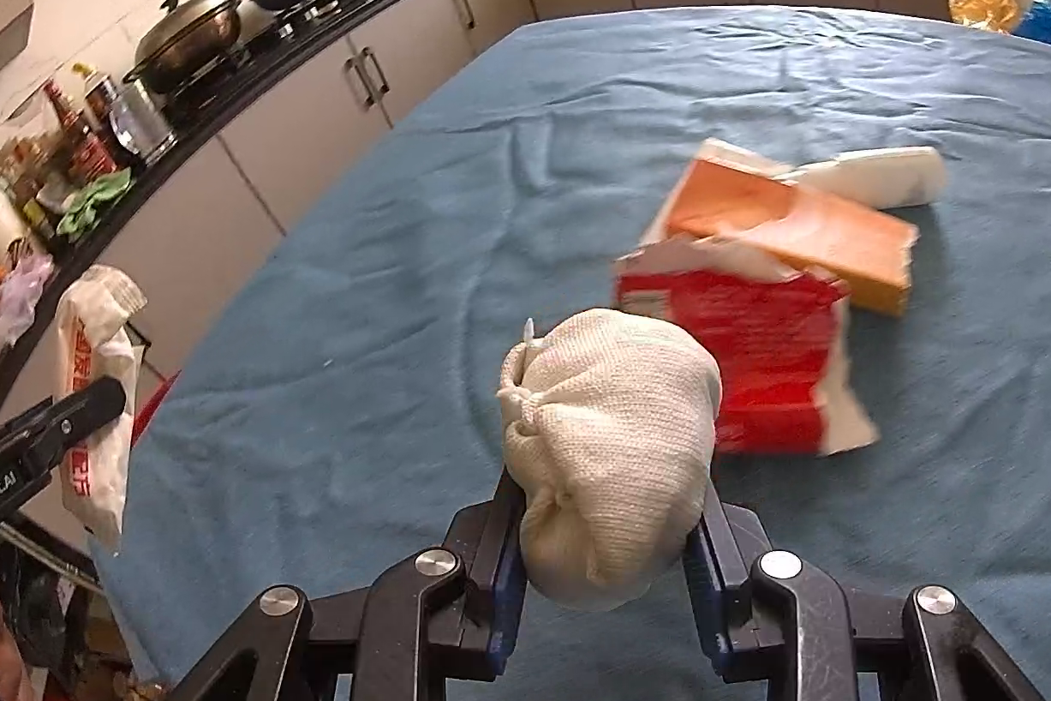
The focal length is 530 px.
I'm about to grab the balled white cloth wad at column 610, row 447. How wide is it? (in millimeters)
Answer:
About 39 mm across.
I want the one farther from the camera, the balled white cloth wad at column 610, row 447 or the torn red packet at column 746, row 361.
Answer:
The torn red packet, by depth.
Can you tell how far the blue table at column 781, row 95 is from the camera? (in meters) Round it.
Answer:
Somewhere near 0.33 m.
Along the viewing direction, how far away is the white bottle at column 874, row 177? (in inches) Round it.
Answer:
The white bottle at column 874, row 177 sits about 9 in away.
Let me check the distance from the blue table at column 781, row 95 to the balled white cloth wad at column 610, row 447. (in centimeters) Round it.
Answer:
Best guess: 33 cm.
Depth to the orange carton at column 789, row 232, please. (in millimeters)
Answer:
About 193 mm.
